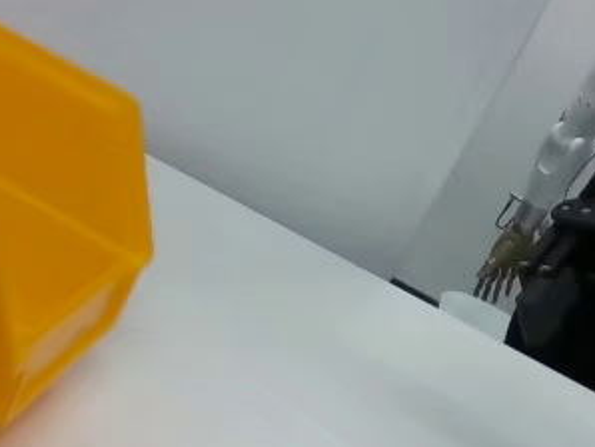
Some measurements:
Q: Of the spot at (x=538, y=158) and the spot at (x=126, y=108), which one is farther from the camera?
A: the spot at (x=538, y=158)
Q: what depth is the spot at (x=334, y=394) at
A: 24.7 inches
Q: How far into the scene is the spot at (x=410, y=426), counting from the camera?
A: 24.9 inches
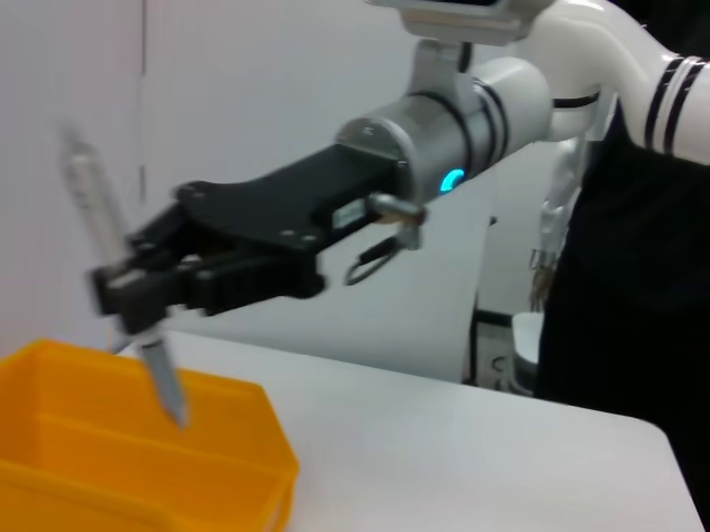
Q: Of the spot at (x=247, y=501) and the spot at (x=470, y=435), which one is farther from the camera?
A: the spot at (x=470, y=435)
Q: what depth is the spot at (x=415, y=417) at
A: 27.0 inches
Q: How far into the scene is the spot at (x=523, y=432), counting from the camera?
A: 26.8 inches
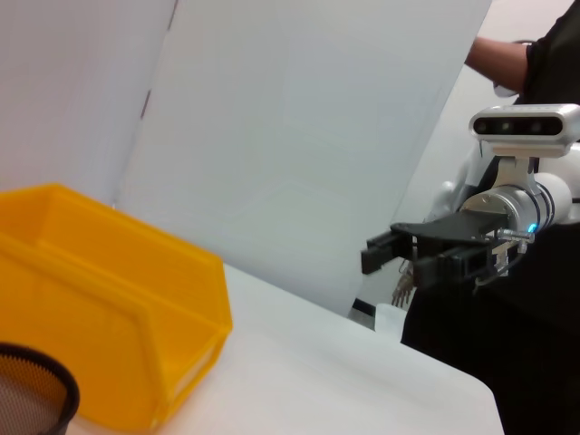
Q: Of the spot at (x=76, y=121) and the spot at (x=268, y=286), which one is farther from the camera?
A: the spot at (x=268, y=286)
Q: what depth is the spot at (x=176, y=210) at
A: 33.1 inches
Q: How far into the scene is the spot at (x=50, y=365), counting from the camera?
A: 12.5 inches
